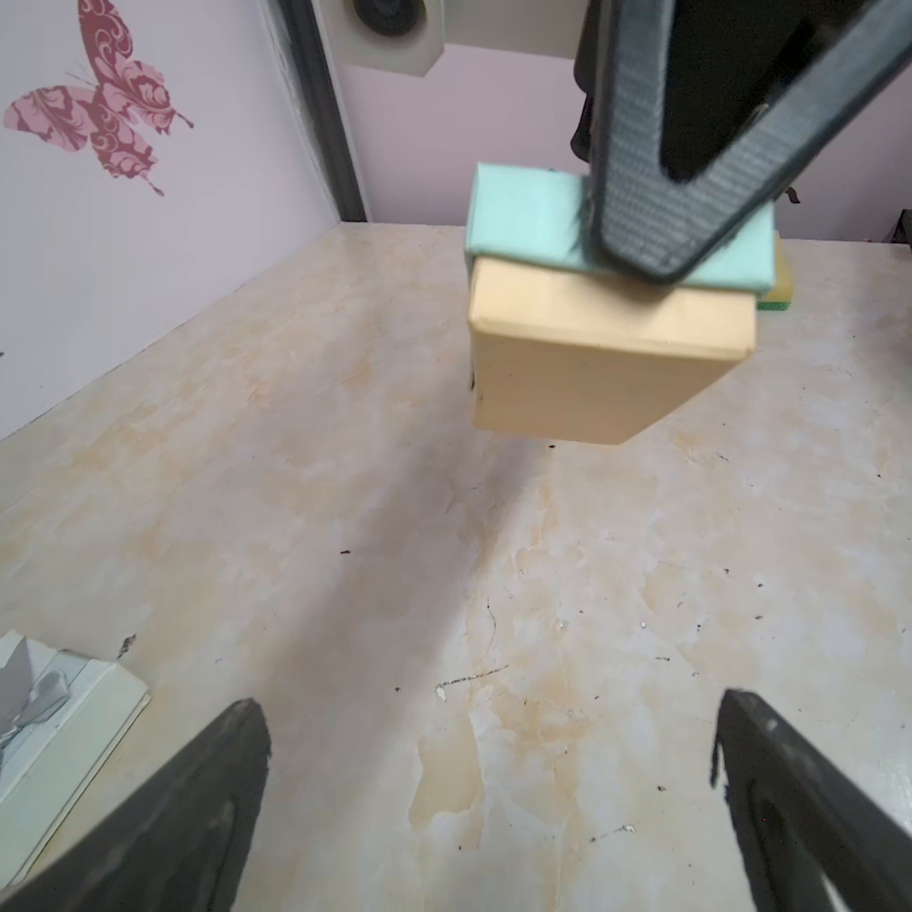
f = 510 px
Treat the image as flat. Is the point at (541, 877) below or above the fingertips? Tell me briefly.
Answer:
The point at (541, 877) appears below the fingertips in the image.
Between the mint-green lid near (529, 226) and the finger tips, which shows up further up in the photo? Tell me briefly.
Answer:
The mint-green lid near (529, 226) is further up in the photo.
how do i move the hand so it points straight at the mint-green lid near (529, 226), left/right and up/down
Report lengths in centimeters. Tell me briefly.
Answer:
0.7 cm to the right and 7.9 cm up.
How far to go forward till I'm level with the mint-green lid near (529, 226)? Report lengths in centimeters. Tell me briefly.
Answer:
2.6 cm ahead.
